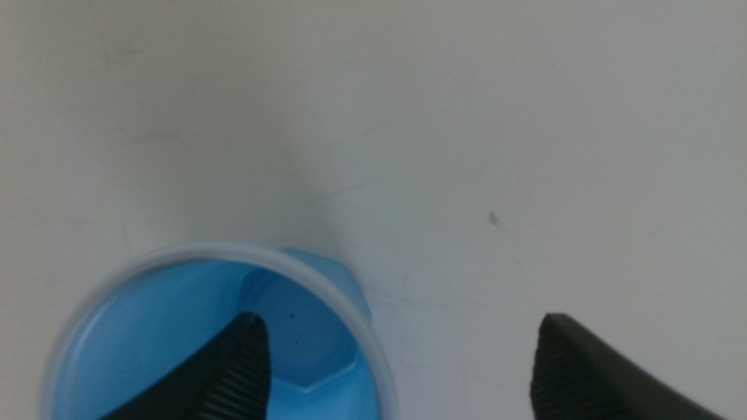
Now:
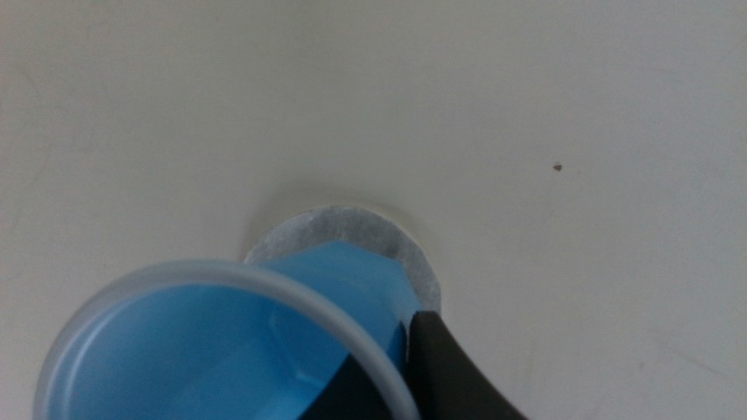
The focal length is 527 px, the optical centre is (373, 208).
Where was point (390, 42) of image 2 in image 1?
out of view
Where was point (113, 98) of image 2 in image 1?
out of view
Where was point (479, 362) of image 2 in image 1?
on the gripper
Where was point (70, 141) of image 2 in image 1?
out of view
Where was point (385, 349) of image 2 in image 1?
on the gripper
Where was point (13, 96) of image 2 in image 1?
out of view
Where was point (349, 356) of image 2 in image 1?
on the gripper
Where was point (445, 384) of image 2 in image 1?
on the gripper
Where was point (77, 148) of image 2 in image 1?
out of view
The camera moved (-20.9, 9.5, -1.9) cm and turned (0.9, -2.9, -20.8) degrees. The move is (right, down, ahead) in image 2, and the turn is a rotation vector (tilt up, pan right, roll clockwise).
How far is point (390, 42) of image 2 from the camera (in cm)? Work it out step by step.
In image 1: out of view, so can't triangulate
Depth by eye: about 23.0 cm
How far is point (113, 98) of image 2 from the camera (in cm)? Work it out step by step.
In image 1: out of view, so can't triangulate
Depth by eye: about 24.2 cm
